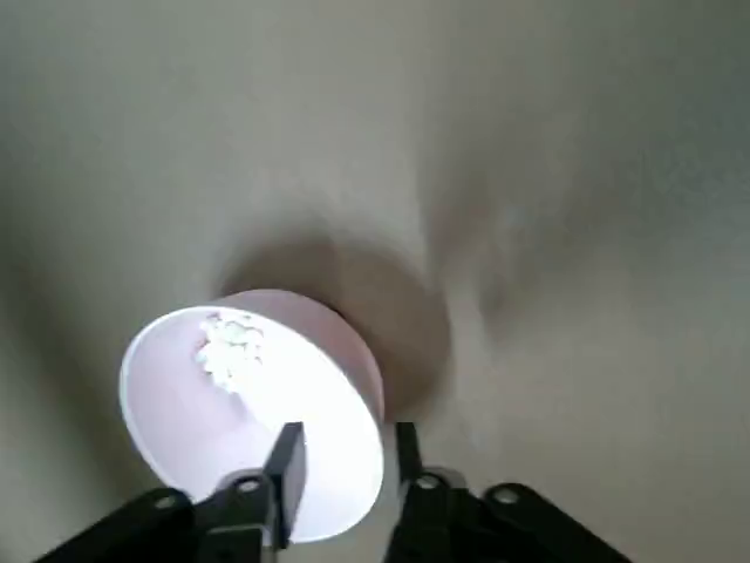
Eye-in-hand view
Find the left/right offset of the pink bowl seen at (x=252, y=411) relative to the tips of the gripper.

5.4 cm to the left

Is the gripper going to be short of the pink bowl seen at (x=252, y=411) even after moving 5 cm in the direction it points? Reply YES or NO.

YES

